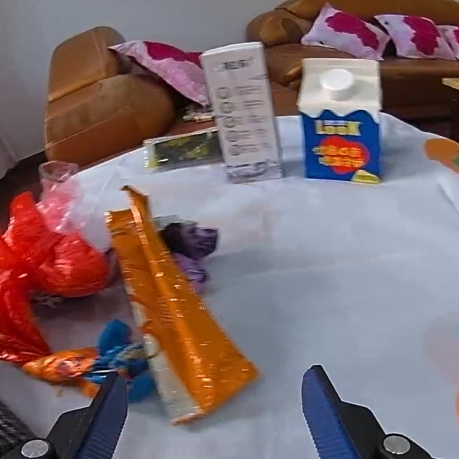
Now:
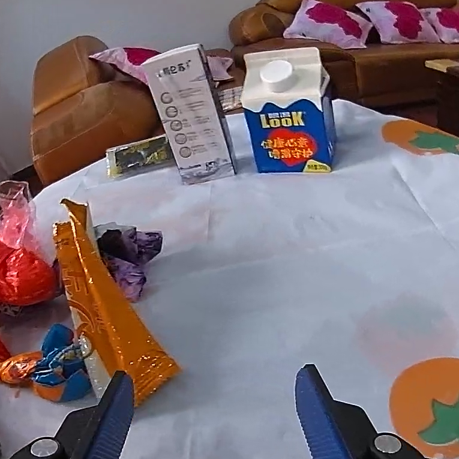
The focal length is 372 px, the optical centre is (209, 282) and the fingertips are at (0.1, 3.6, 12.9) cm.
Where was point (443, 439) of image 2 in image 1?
out of view
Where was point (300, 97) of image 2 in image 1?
[359, 107]
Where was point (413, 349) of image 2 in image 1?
out of view
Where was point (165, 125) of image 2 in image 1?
[219, 121]
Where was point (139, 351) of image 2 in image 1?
[216, 353]
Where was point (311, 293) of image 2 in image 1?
[375, 301]
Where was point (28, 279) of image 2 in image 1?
[84, 268]
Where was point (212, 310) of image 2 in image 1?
[276, 314]
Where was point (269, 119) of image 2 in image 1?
[324, 125]
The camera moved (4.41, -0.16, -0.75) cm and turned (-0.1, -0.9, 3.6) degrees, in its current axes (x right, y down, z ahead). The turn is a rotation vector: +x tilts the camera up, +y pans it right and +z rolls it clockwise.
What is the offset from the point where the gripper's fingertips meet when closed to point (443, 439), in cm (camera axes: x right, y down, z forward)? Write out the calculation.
In image 1: out of view, so can't triangulate
Depth ≈ 12.5 cm
Right of the camera ≈ 10.0 cm
Down from the camera ≈ 6.7 cm
Offset = (right, down, depth) − fingertips = (10.0, 6.7, 12.5) − (0.1, 3.6, 12.9) = (9.9, 3.1, -0.4) cm
Between the fingers? no
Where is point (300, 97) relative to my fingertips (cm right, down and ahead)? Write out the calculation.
In image 1: (359, 107)
Lens distortion: too large to triangulate
Depth ≈ 27.4 cm
Right of the camera ≈ 7.5 cm
Down from the camera ≈ -15.3 cm
Offset = (right, down, depth) − fingertips = (7.5, -15.3, 27.4) − (0.1, 3.6, 12.9) = (7.4, -18.9, 14.5) cm
Between the fingers? no
